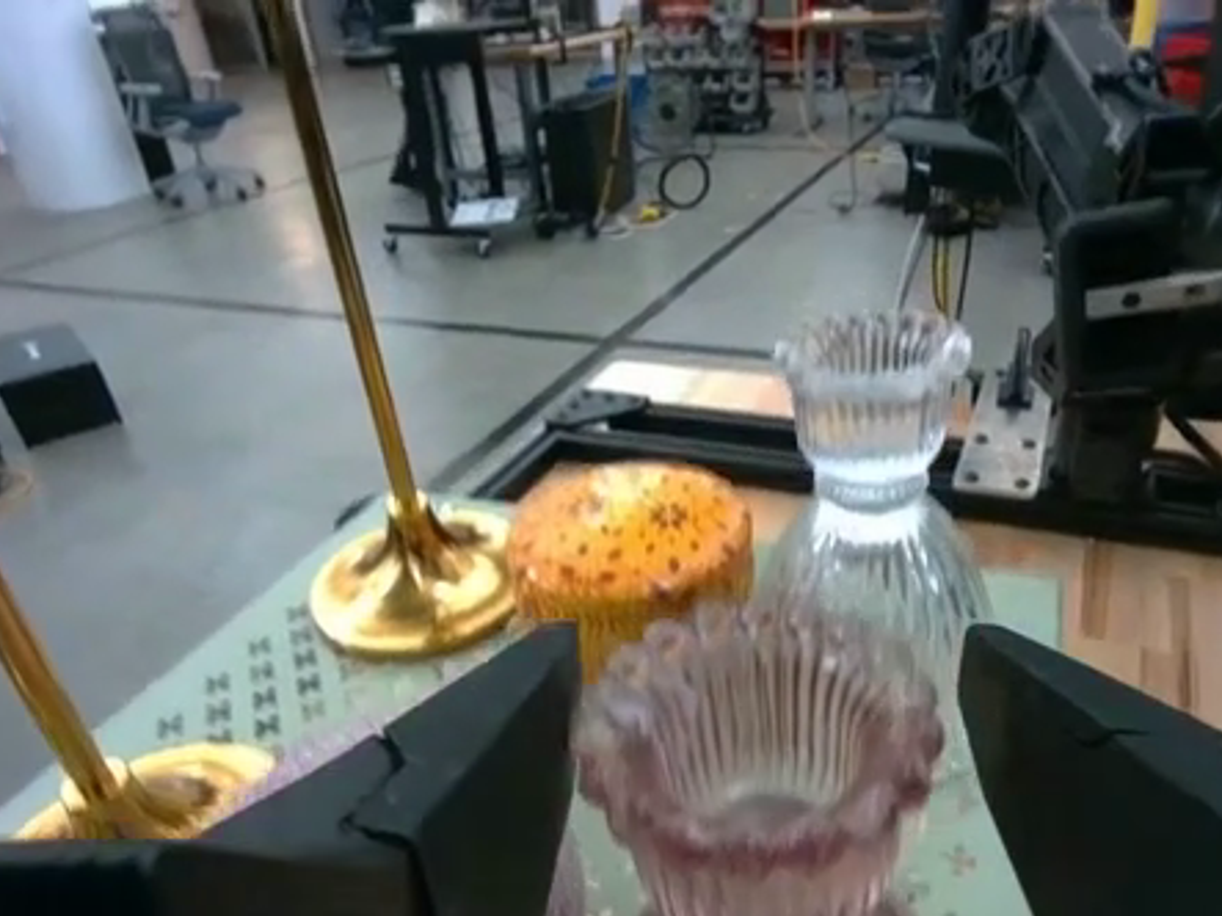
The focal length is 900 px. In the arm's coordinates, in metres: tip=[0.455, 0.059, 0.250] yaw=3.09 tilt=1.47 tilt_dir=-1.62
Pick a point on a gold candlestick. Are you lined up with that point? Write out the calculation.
Gold candlestick: at (415, 591)
Going straight down, the gripper lands at: (777, 663)
Offset right in the picture ≈ -0.088 m
Offset up in the picture ≈ 0.121 m
Picture right, in the arm's axes = (cos(yaw), sin(yaw)) = (cos(3.09), sin(3.09)) = (-0.999, 0.052)
Picture up, in the arm's axes = (-sin(yaw), cos(yaw)) = (-0.052, -0.999)
Move = offset right × picture right + offset up × picture up = -0.088 × (-0.999, 0.052) + 0.121 × (-0.052, -0.999) = (0.082, -0.125) m
New position = tip + move = (0.455, 0.059) + (0.082, -0.125) = (0.537, -0.066) m
Length of the move = √(0.082² + (-0.125)²) = 0.149 m
Lined up (within 0.02 m)? 0.149 ≥ 0.02, so no
